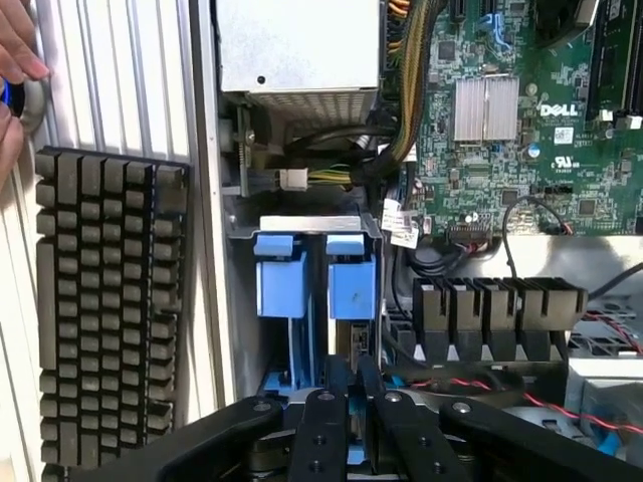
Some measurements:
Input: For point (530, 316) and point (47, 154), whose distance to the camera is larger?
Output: Point (47, 154)
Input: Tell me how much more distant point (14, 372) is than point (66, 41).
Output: 61 mm
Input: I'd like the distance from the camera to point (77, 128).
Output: 336 mm
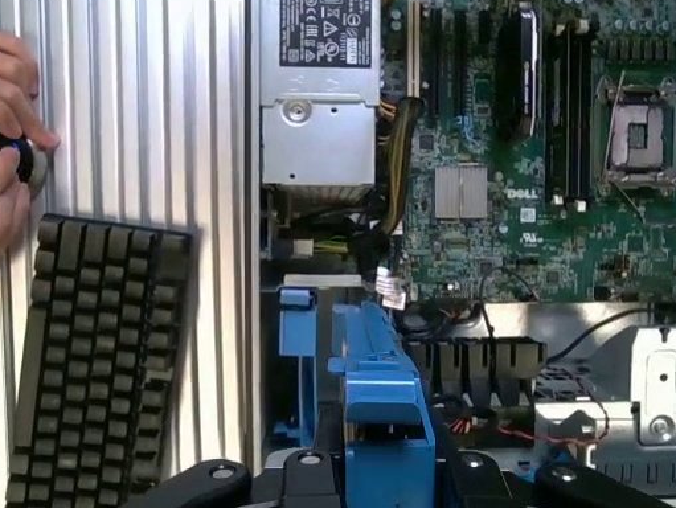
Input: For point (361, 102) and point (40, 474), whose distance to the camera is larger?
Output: Point (40, 474)
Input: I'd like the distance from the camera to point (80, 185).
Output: 453 mm
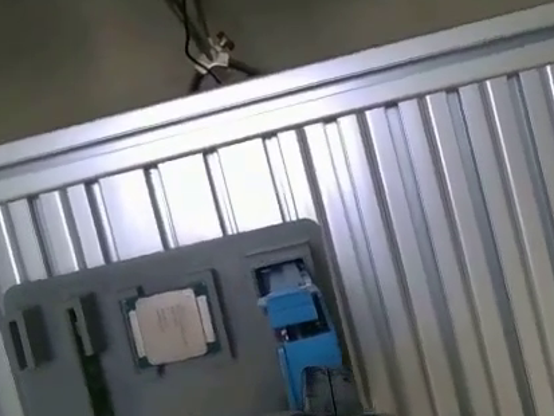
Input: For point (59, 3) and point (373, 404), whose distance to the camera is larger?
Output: Point (59, 3)
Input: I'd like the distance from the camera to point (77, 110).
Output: 1161 mm
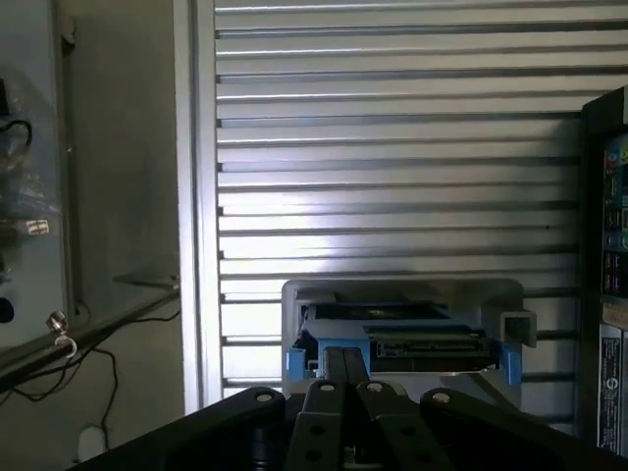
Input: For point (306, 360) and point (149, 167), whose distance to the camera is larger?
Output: Point (149, 167)
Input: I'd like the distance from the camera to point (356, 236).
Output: 349 mm
